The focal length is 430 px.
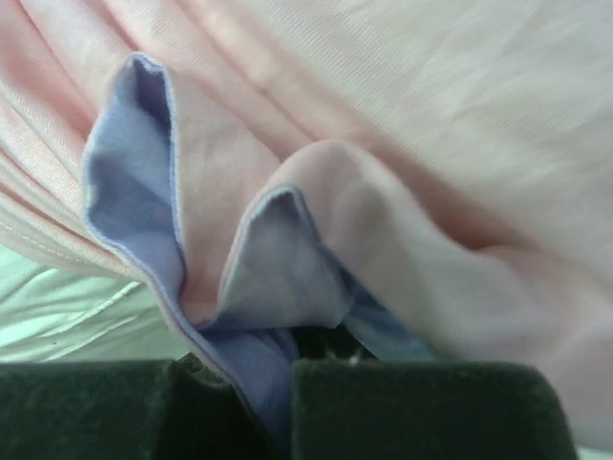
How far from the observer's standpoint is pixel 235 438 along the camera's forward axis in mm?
55

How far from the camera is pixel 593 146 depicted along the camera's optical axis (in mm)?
126

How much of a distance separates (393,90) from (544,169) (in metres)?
0.05

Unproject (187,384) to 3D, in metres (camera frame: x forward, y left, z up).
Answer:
(0.040, 0.011, -0.014)

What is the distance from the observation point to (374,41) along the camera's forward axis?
136mm

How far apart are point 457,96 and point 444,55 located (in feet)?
0.04

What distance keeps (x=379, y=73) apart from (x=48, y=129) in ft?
0.40

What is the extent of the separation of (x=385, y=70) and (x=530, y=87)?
44 millimetres

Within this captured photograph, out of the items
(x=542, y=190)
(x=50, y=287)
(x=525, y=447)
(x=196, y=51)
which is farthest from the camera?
(x=50, y=287)

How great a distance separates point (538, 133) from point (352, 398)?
0.12m

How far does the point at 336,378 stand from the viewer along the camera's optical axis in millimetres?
33

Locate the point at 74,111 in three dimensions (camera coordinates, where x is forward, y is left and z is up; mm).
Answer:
(166, 89, 46)

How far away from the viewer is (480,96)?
13.0cm

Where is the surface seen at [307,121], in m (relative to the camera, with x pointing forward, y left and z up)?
(0.150, 0.000, 0.038)

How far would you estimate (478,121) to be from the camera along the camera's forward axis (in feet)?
0.43

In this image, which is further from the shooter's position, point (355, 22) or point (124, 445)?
point (355, 22)

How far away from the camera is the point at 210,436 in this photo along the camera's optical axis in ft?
0.15

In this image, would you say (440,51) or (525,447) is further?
(440,51)

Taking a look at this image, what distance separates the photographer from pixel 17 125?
0.558 feet

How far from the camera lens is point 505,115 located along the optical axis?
5.09 inches

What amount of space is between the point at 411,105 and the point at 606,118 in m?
0.06

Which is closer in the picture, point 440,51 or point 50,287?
point 440,51

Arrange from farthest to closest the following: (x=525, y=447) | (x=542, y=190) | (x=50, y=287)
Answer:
(x=50, y=287), (x=542, y=190), (x=525, y=447)
